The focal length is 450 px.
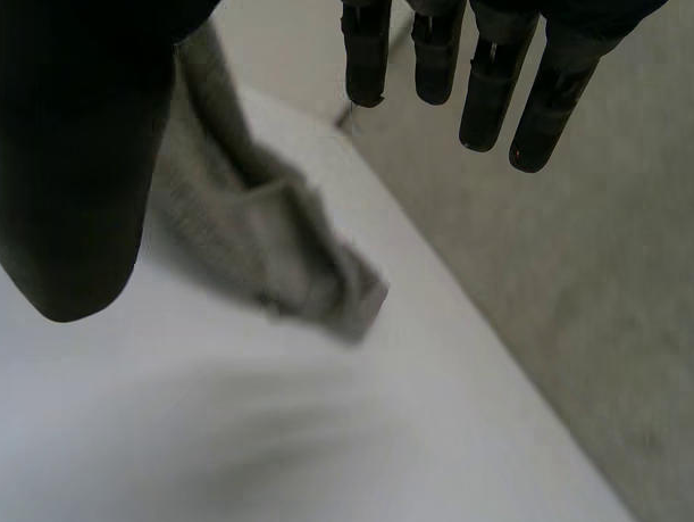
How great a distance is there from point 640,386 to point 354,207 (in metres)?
0.45

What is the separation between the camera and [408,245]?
710 mm

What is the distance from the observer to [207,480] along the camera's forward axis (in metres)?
0.24

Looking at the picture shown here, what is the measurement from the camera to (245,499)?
0.822ft

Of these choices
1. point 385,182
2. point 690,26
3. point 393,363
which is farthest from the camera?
point 385,182

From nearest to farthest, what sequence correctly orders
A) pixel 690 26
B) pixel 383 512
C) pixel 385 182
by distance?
pixel 383 512 → pixel 690 26 → pixel 385 182

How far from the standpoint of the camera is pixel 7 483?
0.629ft

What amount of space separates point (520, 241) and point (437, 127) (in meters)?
0.26

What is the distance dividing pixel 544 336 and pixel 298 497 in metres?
0.47

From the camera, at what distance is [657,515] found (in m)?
0.51

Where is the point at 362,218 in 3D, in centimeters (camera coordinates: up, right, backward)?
(6.5, 2.4, -69.1)

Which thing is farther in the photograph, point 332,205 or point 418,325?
point 332,205

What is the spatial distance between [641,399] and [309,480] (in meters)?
0.45

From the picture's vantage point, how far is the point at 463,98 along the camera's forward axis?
75.6 cm

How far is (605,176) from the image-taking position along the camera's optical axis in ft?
1.94

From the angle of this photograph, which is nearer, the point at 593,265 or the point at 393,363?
the point at 393,363

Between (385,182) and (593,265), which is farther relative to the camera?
(385,182)

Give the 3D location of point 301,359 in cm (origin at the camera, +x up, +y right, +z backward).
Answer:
(-8.0, -3.7, -36.2)

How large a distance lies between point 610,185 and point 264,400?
1.733 ft

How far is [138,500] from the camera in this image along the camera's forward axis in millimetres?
216

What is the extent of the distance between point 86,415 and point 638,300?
0.59 metres

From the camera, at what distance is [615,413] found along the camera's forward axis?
550mm

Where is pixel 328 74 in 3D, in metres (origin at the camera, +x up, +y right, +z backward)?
(0.364, -0.036, -0.872)
